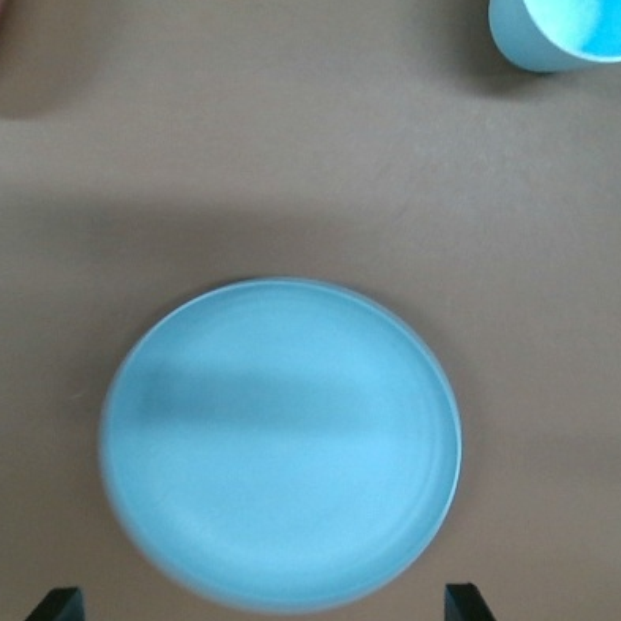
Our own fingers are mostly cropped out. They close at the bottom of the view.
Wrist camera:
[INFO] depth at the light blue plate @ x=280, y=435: 35.7 cm.
